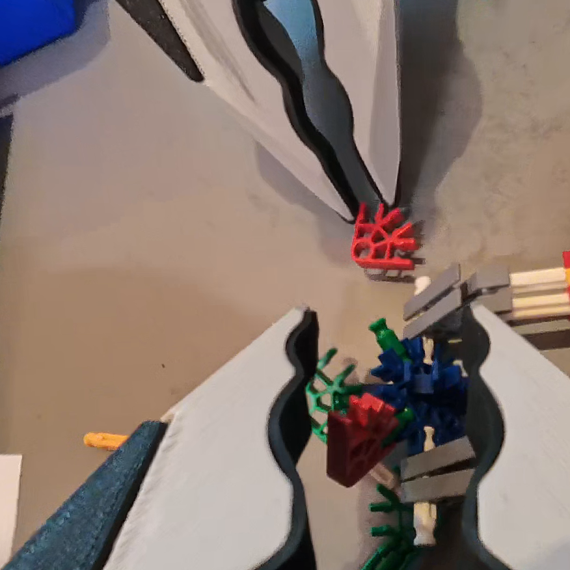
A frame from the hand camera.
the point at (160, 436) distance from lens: 9.3 centimetres.
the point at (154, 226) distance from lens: 25.7 centimetres.
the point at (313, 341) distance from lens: 12.8 centimetres.
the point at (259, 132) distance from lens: 19.0 centimetres.
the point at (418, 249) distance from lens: 19.3 centimetres.
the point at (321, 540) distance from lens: 16.9 centimetres.
